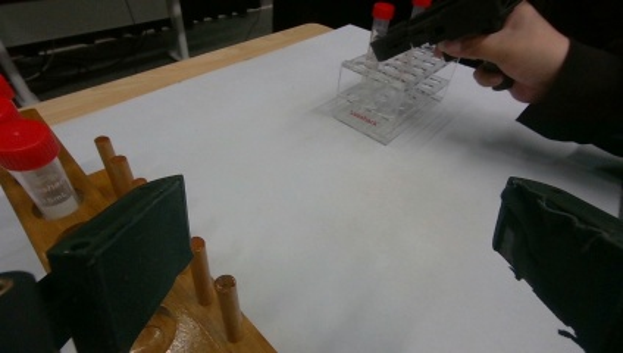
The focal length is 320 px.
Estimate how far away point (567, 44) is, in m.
0.292
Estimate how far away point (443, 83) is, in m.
0.436
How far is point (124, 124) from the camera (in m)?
0.354
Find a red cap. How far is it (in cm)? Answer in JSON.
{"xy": [28, 146], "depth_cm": 12.5}
